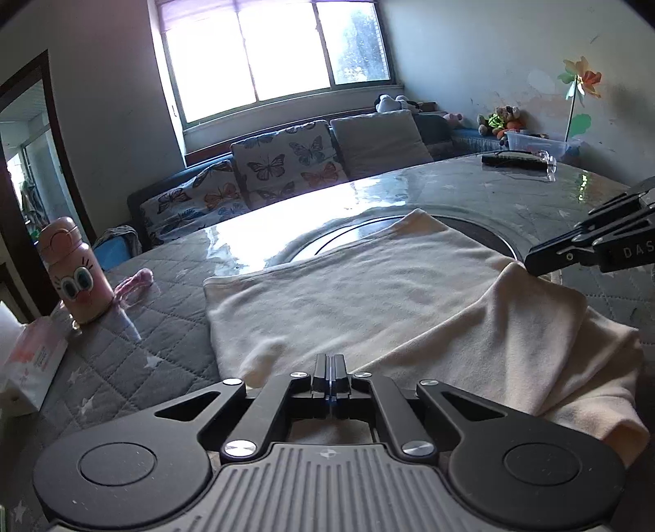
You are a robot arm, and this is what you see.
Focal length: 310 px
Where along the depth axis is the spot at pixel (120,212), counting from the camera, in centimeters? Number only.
164
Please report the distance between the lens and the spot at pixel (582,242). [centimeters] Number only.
14
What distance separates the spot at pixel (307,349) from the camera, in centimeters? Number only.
22
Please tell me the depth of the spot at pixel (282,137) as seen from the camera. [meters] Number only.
1.66
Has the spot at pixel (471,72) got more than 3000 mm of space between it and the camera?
nope
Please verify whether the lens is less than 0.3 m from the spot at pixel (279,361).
yep
